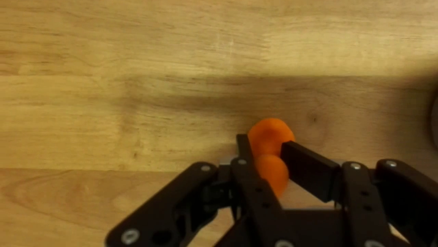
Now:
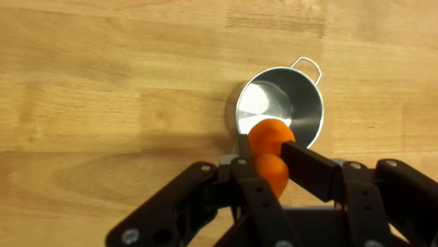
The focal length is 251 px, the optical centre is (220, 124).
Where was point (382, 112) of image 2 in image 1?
out of view
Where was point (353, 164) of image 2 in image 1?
on the gripper
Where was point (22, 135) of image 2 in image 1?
[125, 150]
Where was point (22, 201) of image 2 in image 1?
hidden
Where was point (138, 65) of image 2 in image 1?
[280, 40]
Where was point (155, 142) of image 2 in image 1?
hidden
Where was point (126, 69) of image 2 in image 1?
[261, 47]
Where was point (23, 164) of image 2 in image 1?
[130, 186]
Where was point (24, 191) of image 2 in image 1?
hidden
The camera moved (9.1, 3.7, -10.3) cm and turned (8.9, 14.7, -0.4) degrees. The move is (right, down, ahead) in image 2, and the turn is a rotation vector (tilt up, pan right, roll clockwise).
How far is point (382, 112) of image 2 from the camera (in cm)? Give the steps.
Match in image 1: out of view, so can't triangulate
Estimated depth ~ 35.5 cm
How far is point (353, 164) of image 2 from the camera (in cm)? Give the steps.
Match in image 1: it moves with the camera, so can't triangulate
Estimated depth ~ 12.4 cm
